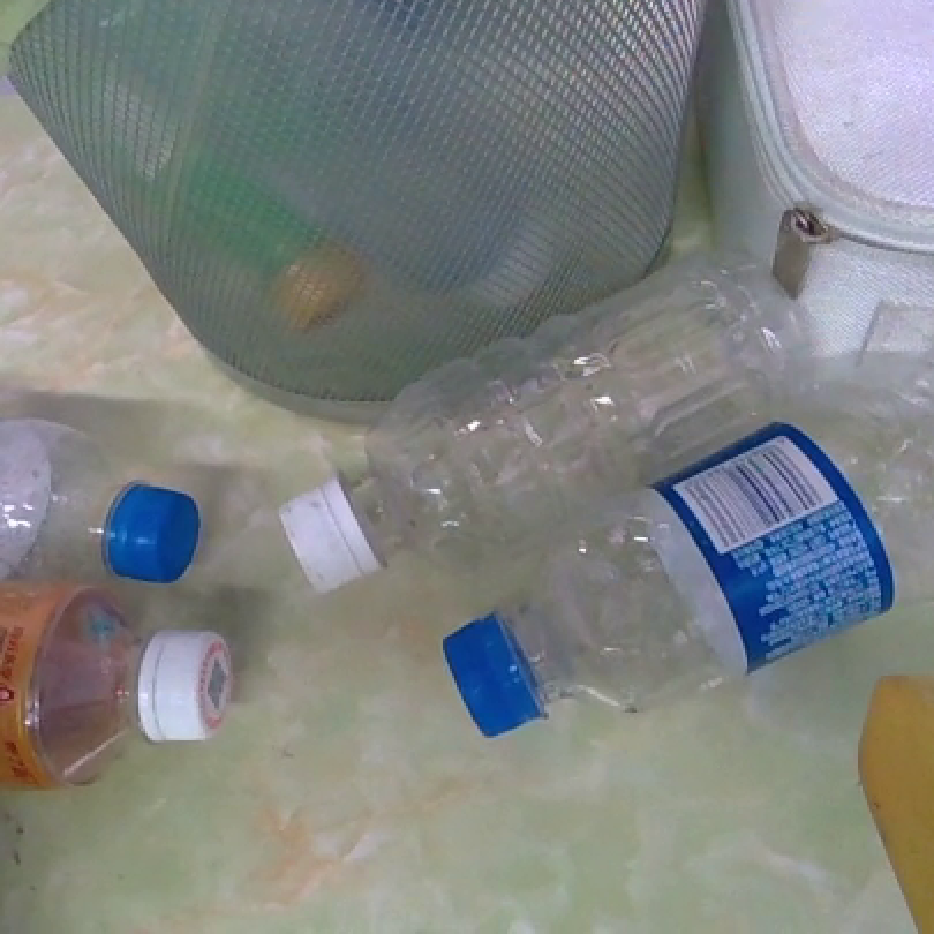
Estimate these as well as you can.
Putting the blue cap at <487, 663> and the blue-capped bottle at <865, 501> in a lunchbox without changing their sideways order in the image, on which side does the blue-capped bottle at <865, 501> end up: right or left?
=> Right.
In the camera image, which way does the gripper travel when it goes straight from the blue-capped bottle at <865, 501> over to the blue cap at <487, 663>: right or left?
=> Left.
